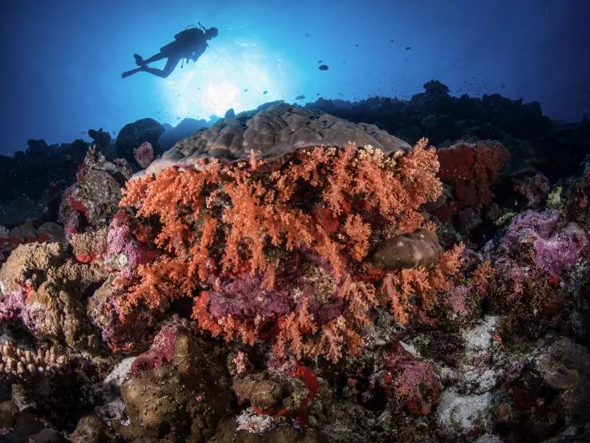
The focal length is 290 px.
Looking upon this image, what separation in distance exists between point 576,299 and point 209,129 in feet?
17.2

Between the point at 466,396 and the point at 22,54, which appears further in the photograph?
the point at 22,54

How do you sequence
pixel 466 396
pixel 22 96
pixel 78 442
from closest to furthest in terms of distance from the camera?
pixel 78 442
pixel 466 396
pixel 22 96

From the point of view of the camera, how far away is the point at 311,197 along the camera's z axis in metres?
3.55

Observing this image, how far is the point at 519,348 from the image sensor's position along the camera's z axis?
3.75 metres

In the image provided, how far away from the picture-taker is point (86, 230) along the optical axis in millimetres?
5544

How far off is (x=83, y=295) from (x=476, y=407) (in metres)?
5.32

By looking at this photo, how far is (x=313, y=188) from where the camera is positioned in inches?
139

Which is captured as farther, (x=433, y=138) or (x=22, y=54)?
(x=22, y=54)

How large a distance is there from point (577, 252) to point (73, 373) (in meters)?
6.79

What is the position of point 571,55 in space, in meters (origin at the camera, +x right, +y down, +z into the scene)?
(69.50, -41.72, 74.62)

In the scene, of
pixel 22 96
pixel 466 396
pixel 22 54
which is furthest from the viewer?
pixel 22 96

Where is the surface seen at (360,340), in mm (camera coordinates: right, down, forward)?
(801, 1458, 3625)

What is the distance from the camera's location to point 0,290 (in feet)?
13.2

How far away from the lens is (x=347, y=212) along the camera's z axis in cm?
354

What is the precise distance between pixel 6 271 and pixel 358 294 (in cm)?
483

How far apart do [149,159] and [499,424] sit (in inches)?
314

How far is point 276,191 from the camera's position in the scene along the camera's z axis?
331 centimetres

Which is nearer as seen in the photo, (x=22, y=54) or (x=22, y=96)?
(x=22, y=54)

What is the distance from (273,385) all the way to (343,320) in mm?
1089

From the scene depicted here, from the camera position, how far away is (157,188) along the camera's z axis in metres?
3.36

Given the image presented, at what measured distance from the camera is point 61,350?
12.6ft

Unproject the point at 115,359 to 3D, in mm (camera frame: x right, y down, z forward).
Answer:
(-2425, 1868, 3978)
